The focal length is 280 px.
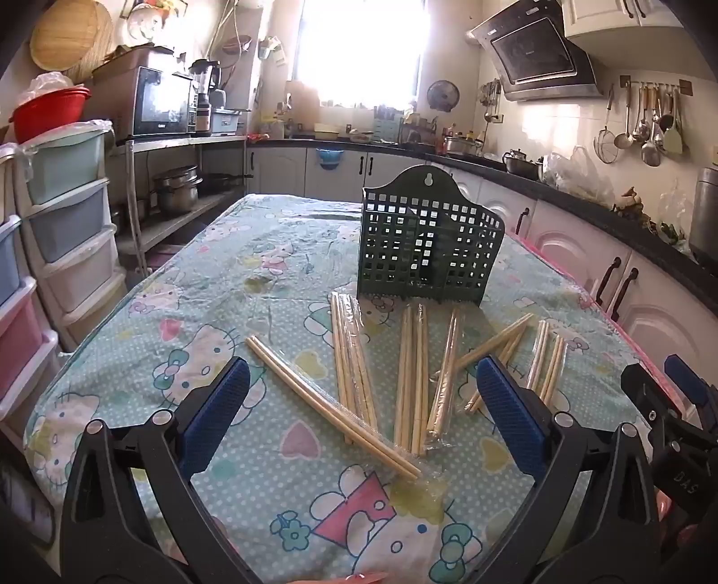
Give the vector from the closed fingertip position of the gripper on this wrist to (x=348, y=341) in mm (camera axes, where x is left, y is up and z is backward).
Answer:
(10, -18, -135)

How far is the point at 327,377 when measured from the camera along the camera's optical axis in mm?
227

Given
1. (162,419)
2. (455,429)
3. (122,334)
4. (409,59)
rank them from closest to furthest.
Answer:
(162,419) → (455,429) → (122,334) → (409,59)

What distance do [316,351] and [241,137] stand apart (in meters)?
1.77

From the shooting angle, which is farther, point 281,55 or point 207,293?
point 281,55

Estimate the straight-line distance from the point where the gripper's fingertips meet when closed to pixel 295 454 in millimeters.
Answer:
94

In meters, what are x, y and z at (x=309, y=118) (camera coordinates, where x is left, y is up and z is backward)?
(0.411, 1.416, -2.001)

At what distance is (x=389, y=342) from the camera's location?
0.28m

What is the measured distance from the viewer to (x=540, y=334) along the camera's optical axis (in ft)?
0.97

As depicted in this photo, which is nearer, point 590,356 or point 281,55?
point 590,356

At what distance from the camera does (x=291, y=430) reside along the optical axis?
177mm

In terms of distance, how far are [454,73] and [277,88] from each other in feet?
5.17

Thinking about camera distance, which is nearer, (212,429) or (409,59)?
(212,429)

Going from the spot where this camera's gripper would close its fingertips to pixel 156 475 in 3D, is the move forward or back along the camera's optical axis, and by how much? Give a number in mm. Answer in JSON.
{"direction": "back", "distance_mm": 91}

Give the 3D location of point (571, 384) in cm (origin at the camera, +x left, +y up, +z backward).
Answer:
(-23.2, -10.7, -22.2)

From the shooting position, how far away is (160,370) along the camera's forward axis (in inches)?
7.73

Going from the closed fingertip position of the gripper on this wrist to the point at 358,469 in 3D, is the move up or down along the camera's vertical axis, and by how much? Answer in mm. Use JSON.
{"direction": "down", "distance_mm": 87}

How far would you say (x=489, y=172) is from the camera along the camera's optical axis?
3.103 ft

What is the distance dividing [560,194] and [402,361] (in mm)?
675

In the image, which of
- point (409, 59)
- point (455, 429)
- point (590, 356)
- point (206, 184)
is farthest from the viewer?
point (409, 59)

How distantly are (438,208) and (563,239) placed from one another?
0.50 m

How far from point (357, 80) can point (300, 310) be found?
246.8 centimetres

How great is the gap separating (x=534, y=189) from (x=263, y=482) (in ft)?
3.00

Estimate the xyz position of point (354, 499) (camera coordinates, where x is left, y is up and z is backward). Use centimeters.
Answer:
(0.2, -13.2, -13.5)

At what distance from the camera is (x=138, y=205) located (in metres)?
0.90

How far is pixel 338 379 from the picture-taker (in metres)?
0.23

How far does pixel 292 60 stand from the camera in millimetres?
1769
